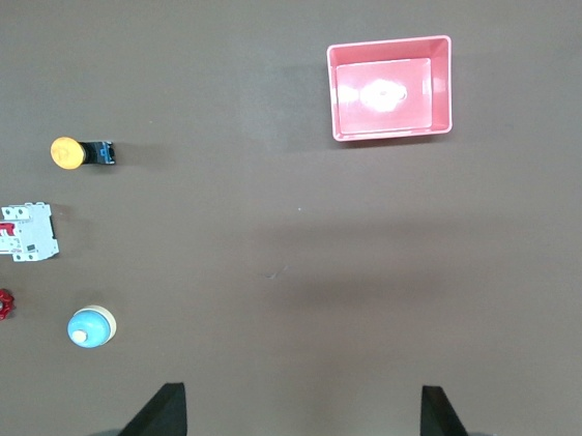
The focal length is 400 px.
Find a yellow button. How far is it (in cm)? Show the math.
Location: (67, 152)
Opposite edges: (56, 163), (78, 142)
Size in the image = sqrt((78 - 56)**2 + (163 - 142)**2) = 30 px
Real size ~ 3.8 cm
Distance = focal length * real size / size in the image = 400 * 3.8 / 30 = 50.7 cm
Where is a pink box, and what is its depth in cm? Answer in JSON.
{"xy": [389, 85], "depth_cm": 53.5}
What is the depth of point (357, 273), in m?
0.60
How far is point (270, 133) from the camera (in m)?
0.56
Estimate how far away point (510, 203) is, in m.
0.57
